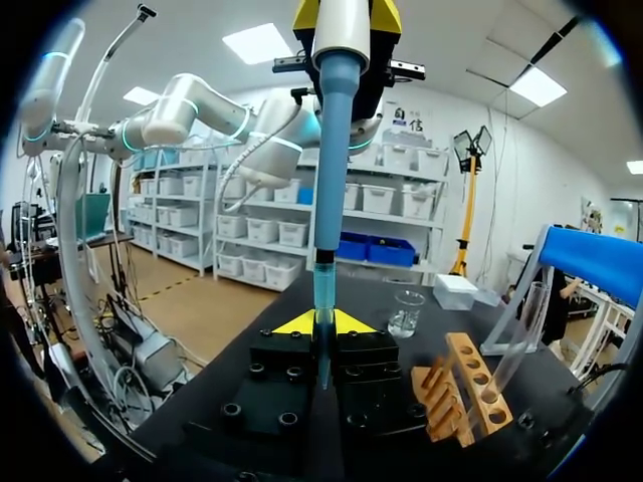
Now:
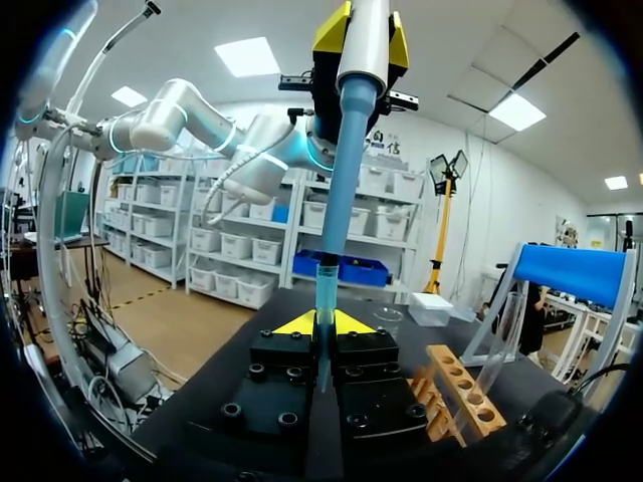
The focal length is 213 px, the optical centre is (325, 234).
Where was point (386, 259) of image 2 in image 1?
[413, 238]
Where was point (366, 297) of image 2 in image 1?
[393, 278]
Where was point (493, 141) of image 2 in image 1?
[516, 116]
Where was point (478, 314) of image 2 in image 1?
[504, 297]
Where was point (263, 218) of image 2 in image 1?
[288, 201]
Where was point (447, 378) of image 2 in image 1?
[464, 370]
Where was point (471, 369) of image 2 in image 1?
[491, 359]
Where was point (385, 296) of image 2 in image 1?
[412, 276]
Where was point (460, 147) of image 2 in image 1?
[483, 122]
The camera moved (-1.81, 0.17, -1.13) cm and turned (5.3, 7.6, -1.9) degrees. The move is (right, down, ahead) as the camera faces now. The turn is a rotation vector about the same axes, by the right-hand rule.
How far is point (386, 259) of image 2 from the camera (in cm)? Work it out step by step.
Match in image 1: (413, 238)
Lens distortion: small
Without the rotation = (413, 238) rotated by (-5.3, -7.6, 1.9) degrees = (381, 260)
Parallax in x = 381 − 386 = -5 px, too small to triangulate
Depth ≈ 237.4 cm
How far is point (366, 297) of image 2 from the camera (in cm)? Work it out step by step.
Match in image 1: (393, 278)
Lens distortion: small
Without the rotation = (393, 278) rotated by (-5.3, -7.6, 1.9) degrees = (362, 299)
Parallax in x = 362 − 366 = -4 px, too small to triangulate
Depth ≈ 221.4 cm
